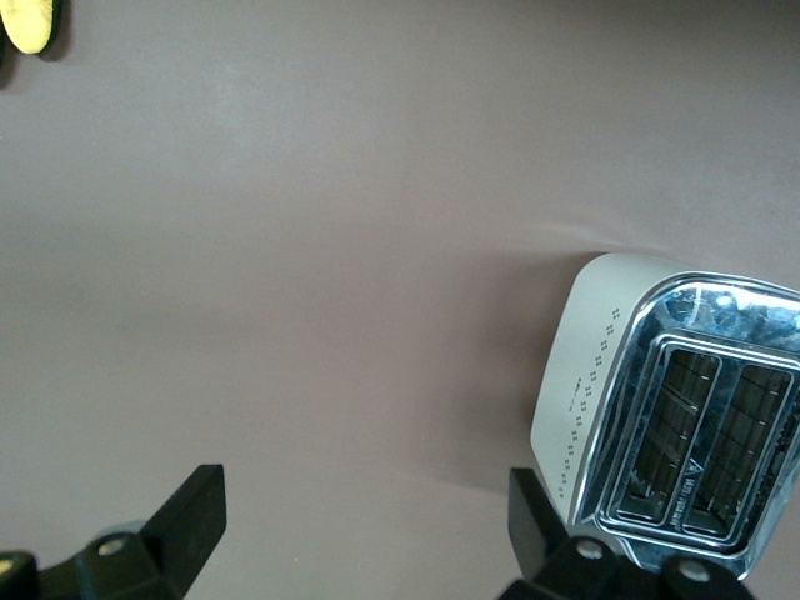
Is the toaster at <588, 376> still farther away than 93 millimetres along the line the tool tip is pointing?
Yes
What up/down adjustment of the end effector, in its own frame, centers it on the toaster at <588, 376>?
Down by 29 millimetres
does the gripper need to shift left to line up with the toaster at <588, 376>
No
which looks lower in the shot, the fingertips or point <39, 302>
The fingertips
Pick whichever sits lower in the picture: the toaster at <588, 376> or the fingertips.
The fingertips
